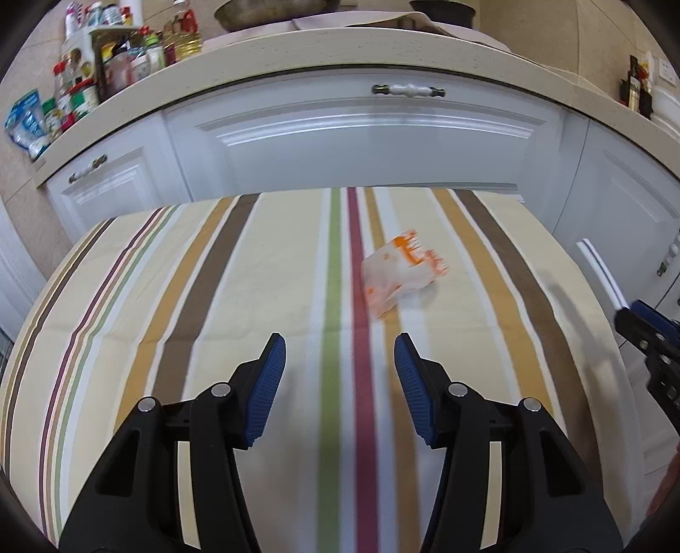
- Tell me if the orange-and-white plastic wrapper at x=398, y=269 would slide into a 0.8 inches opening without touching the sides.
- no
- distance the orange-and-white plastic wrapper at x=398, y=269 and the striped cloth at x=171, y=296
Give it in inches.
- approx. 8.0 inches
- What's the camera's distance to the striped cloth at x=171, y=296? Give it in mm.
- approx. 210 millimeters
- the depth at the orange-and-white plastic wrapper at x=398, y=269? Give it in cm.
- approx. 16.2 centimeters
